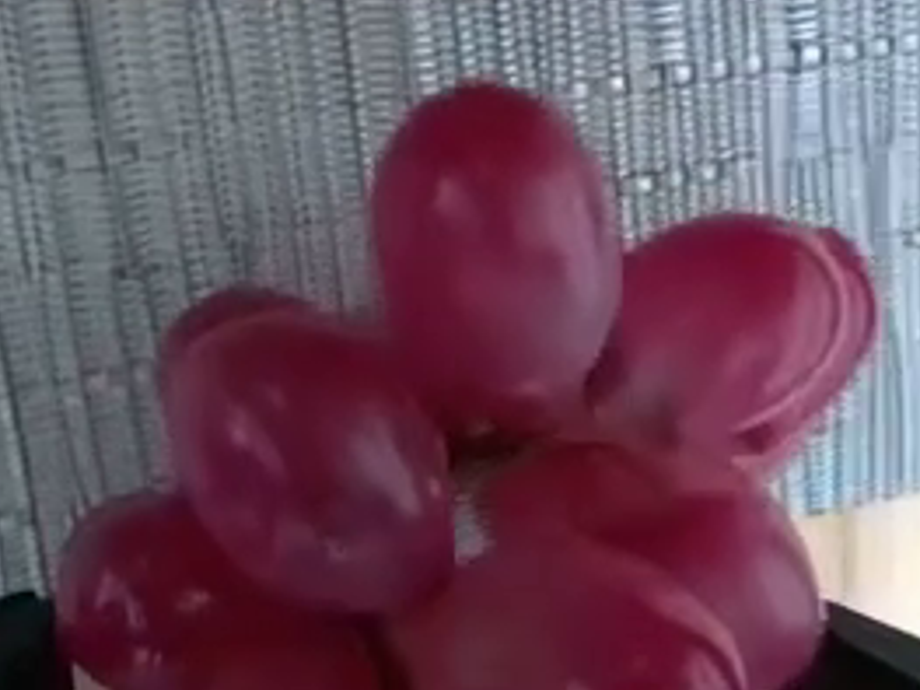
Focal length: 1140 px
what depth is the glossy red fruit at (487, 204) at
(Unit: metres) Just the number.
0.086
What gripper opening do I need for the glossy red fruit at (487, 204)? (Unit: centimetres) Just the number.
2.0
